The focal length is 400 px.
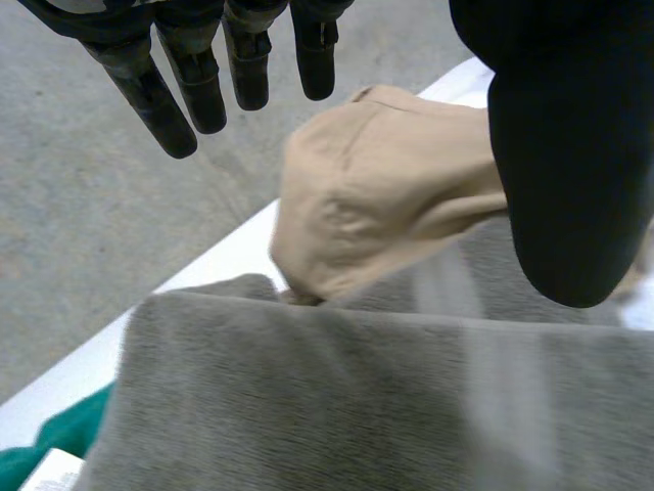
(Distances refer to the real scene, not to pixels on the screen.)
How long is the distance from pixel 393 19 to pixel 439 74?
6.79 inches

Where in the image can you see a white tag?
[47,474]

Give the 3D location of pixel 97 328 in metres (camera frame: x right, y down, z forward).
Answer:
(-0.358, 0.124, 0.619)

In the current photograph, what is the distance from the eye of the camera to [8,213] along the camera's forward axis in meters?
0.536

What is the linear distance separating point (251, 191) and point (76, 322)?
1.135ft

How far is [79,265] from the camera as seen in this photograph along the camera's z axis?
59.2 centimetres

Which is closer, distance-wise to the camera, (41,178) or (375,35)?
(41,178)

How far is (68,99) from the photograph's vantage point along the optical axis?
21.67 inches

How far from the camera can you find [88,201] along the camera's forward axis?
1.915 ft

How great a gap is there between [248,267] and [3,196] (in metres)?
0.337

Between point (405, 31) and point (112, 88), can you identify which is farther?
point (405, 31)

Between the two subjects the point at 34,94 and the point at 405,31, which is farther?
the point at 405,31

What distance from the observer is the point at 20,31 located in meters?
0.513

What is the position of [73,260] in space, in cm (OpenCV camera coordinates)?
(-37.6, 1.7, 58.7)

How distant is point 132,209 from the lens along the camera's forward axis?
61.8 centimetres

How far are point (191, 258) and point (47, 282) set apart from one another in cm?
20.6

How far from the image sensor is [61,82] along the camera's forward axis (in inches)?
21.38

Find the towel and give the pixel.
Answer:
[358, 399]

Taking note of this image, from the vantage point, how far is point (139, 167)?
0.612 metres
